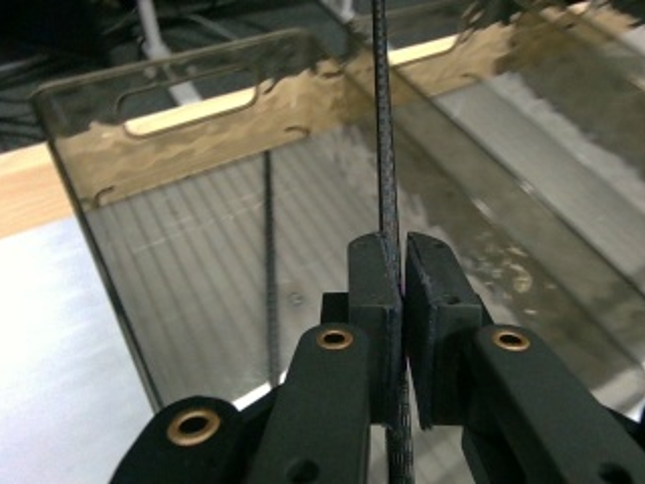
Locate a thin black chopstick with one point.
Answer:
[388,152]

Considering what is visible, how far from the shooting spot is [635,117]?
0.28 metres

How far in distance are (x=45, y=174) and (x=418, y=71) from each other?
0.931 feet

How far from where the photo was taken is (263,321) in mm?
237

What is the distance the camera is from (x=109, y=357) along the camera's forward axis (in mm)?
223

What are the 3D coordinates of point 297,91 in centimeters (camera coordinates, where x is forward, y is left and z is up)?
(29.6, 1.6, 10.1)

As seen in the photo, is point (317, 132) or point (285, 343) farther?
point (317, 132)

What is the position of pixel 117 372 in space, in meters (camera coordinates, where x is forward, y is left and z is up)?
(0.219, 0.098, -0.063)

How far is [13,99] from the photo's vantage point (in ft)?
4.31

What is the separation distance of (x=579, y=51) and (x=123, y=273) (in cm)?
33.9

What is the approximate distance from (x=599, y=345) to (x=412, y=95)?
0.16 meters

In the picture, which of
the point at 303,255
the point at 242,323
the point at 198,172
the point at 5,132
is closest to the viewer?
the point at 242,323

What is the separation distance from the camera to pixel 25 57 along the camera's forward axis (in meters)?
1.40

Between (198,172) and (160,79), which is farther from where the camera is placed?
(198,172)

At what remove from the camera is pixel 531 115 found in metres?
0.36

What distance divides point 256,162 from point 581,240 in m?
0.21

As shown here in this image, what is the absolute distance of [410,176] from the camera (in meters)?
0.23

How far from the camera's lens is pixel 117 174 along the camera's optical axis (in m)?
0.28
